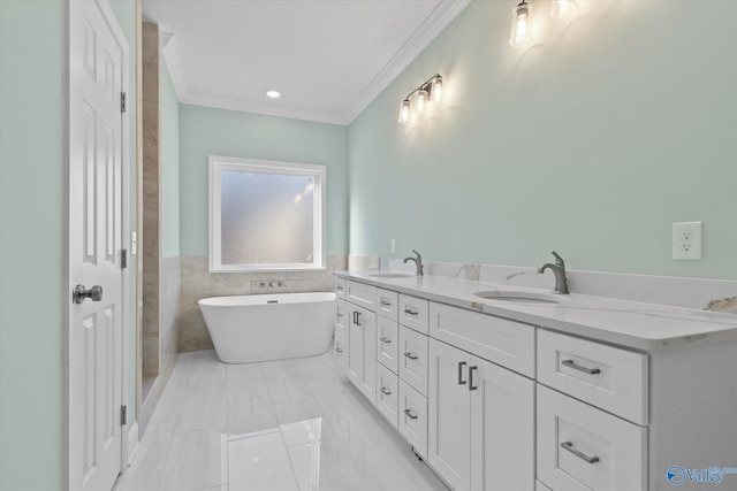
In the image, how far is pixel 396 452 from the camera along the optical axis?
6.16 feet

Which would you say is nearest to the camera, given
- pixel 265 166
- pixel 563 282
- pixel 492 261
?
pixel 563 282

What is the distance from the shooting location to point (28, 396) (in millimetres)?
880

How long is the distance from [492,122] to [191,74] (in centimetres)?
288

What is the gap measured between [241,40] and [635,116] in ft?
9.08

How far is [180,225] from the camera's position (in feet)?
12.4

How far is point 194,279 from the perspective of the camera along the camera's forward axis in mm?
3828

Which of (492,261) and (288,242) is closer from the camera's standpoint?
(492,261)

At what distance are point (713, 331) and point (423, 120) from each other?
2299 mm

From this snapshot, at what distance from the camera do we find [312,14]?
251cm

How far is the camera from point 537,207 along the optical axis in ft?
5.84

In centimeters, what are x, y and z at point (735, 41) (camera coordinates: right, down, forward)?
(112, -62, 108)

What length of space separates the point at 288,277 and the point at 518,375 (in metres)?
3.41

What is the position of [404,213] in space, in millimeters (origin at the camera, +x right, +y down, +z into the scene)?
(316, -281, 3074)

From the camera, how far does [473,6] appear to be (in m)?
2.19

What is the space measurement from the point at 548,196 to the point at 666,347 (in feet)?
3.57

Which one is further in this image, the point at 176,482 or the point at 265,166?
the point at 265,166

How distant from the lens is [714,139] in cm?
112

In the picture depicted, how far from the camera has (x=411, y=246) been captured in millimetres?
2967

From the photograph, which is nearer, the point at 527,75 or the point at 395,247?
the point at 527,75

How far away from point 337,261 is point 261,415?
2376 millimetres

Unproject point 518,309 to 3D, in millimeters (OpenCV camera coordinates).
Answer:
(475, 204, 1115)

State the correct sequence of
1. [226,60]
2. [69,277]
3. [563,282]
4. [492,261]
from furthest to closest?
[226,60], [492,261], [563,282], [69,277]
